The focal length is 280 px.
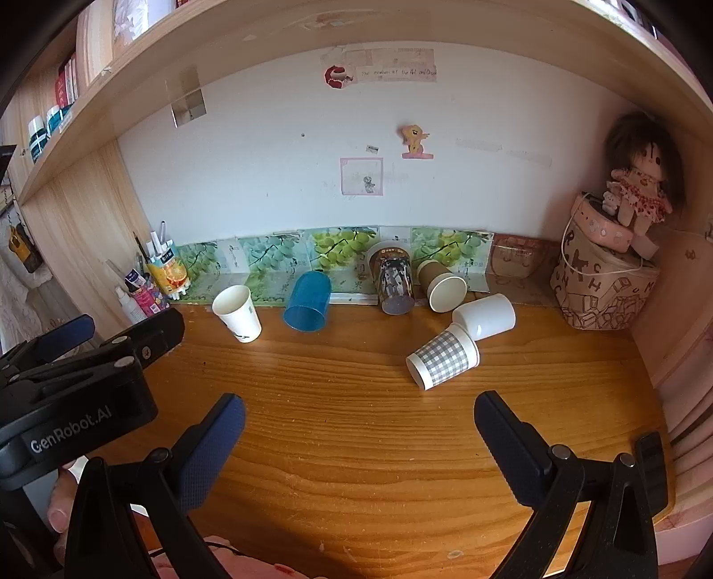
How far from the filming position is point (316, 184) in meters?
0.45

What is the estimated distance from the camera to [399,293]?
43.7 cm

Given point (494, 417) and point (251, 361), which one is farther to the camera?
point (251, 361)

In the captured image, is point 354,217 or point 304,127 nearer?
point 304,127

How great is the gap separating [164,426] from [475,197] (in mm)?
669

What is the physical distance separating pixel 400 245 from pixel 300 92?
328 mm

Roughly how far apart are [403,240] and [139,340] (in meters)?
0.48

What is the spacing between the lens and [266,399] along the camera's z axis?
38.7cm

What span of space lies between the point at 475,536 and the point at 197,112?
2.563ft

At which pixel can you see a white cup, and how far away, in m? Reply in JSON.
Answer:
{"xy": [486, 316], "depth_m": 0.392}

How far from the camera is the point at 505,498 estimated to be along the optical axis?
0.25m

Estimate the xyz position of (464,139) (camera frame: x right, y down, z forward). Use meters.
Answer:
(0.165, -0.277, 0.350)

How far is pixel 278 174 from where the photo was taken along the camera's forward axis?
1.439 ft

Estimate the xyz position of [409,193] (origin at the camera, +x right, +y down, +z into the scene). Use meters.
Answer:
(0.085, -0.208, 0.438)

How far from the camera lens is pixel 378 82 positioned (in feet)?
1.00

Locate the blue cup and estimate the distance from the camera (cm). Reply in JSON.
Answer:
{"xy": [309, 302], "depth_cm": 43.9}

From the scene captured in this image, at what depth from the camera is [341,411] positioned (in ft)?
1.20

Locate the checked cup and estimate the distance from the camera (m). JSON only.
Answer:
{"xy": [442, 360], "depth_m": 0.341}

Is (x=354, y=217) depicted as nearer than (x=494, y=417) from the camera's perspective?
No

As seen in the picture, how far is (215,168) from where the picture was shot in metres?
0.43
